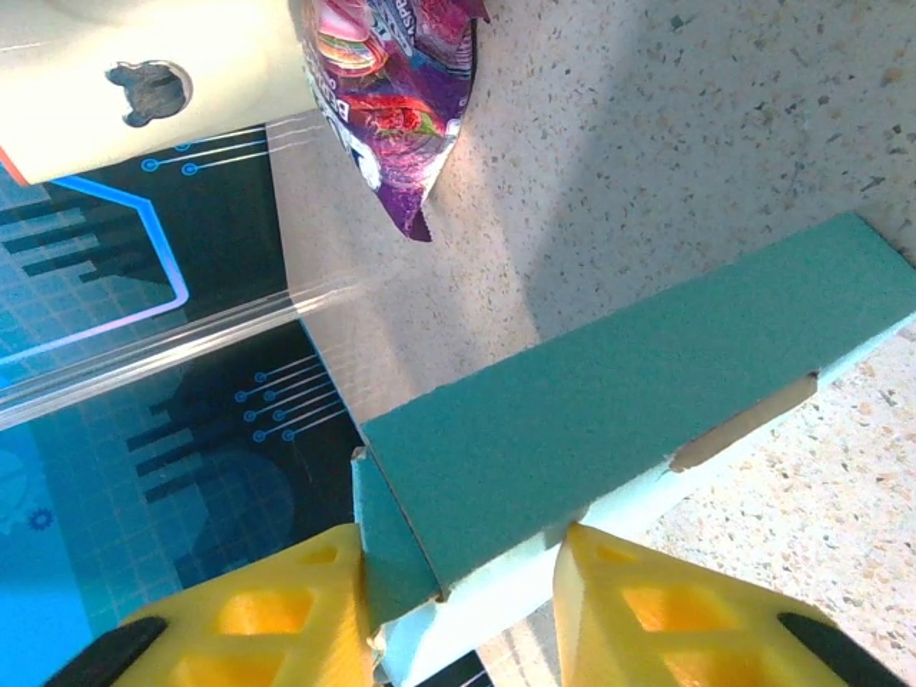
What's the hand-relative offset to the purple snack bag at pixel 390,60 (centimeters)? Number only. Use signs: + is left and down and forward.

(3.4, -7.8, 21.1)

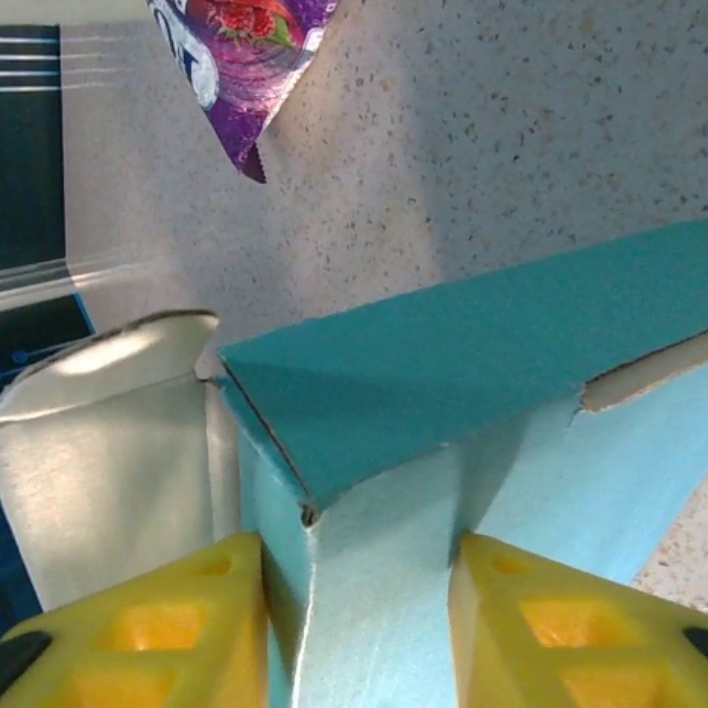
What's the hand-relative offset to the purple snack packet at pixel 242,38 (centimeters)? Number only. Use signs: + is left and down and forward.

(4.8, -7.9, 20.0)

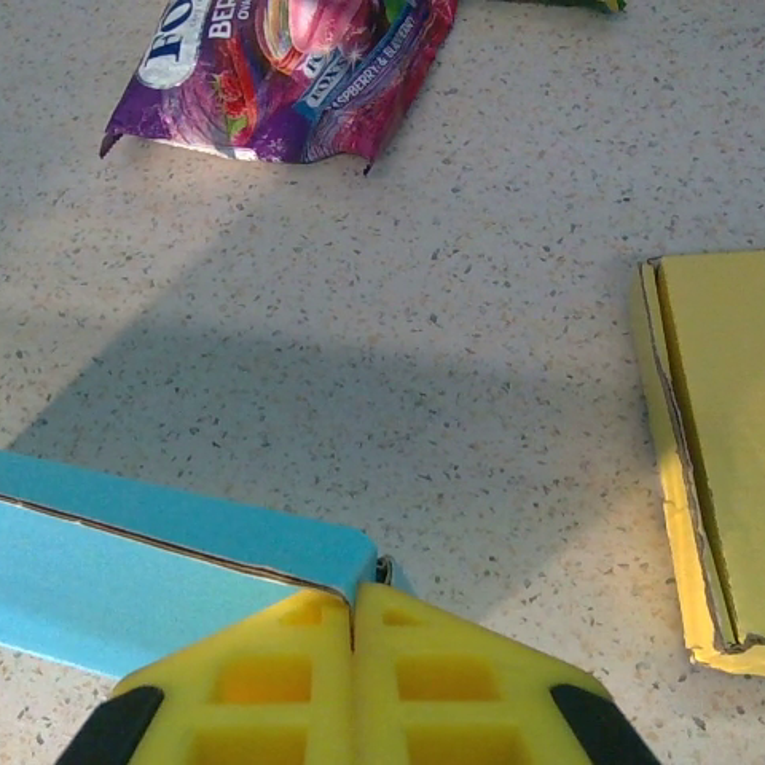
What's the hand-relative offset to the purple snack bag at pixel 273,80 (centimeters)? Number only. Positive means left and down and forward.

(3.7, -7.3, 26.0)

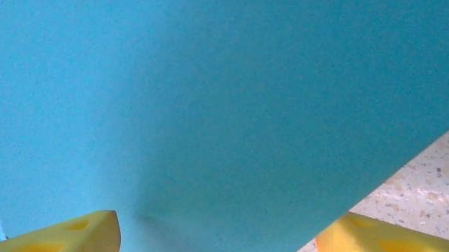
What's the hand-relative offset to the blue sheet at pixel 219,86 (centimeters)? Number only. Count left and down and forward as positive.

(0.0, -4.2, 1.1)

